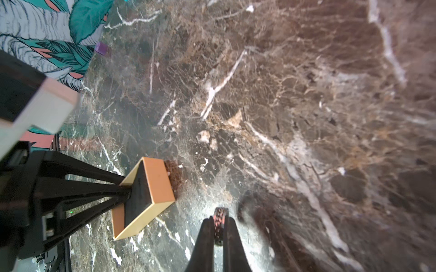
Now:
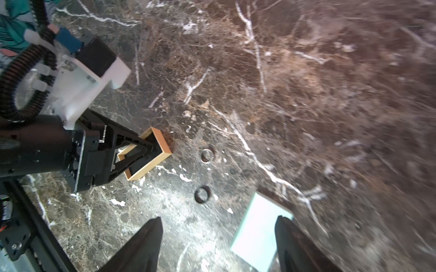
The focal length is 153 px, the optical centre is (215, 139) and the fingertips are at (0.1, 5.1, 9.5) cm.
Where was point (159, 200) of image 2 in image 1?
out of view
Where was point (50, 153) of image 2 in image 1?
out of view
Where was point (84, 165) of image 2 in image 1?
out of view
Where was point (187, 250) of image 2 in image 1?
out of view
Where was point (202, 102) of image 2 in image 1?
[230, 115]
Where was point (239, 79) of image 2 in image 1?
[312, 60]
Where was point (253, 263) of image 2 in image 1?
out of view
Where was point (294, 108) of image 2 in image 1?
out of view
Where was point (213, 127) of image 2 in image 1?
[248, 169]
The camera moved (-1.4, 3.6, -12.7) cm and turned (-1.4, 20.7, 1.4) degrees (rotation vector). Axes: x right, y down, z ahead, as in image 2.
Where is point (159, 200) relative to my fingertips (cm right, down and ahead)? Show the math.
Match in image 1: out of view, so can't triangulate
Estimated depth ≈ 25.0 cm
Right of the camera ≈ -9.2 cm
Down from the camera ≈ 9.3 cm
Offset = (right, down, depth) − fingertips = (-9.2, 9.3, 25.0) − (0.1, 5.1, 9.5) = (-9.3, 4.2, 15.5) cm
Between the fingers? no
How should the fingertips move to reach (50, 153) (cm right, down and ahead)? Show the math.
Match in image 1: out of view, so can't triangulate
Estimated depth ≈ 14.4 cm
Right of the camera ≈ -15.6 cm
Down from the camera ≈ 1.1 cm
Offset = (right, down, depth) − fingertips = (-15.6, 1.1, 14.4) − (0.1, 5.1, 9.5) = (-15.7, -4.0, 4.9) cm
Between the fingers? no
